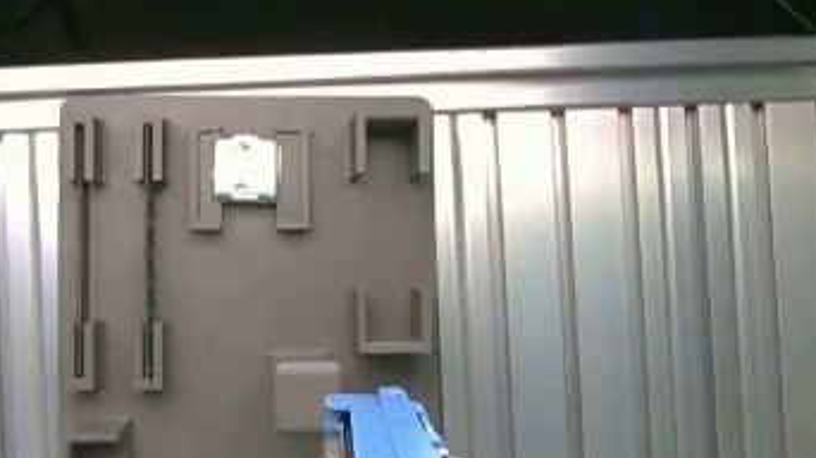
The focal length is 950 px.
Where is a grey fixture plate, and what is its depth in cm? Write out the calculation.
Position in the image: (246, 239)
Endpoints: (60, 293), (433, 293)
Apparent span = 433 - 60 = 373 px
Real span ≈ 20.3 cm
Distance = focal length * real span / apparent span = 950 * 20.3 / 373 = 51.7 cm
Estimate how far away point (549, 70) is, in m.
0.544
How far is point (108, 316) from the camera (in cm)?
51.7
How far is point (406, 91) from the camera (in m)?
0.539
